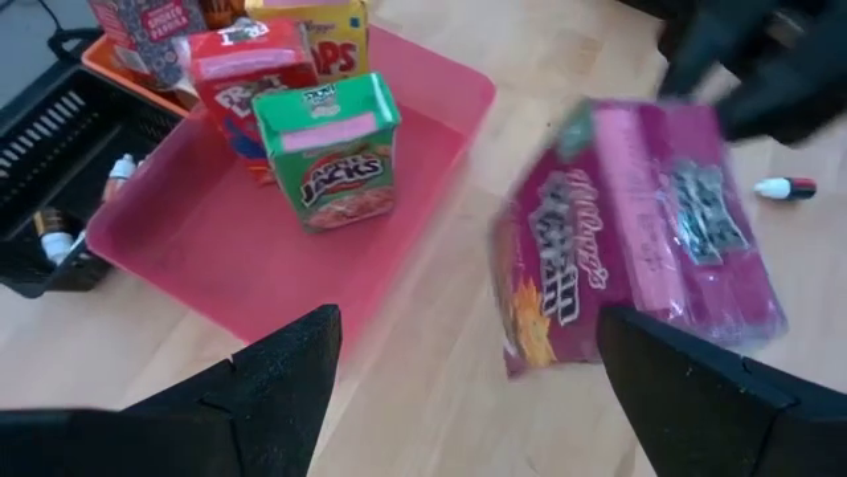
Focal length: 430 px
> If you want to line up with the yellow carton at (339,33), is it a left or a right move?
Left.
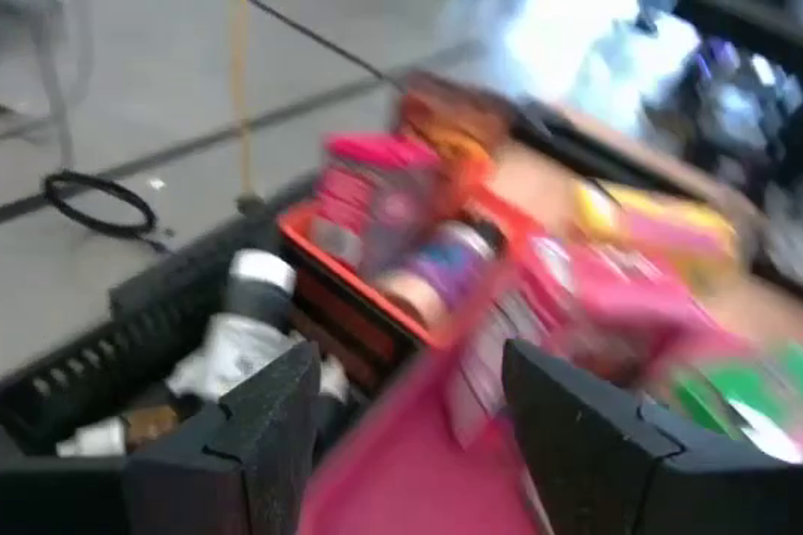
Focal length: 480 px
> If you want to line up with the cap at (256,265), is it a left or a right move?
Left.
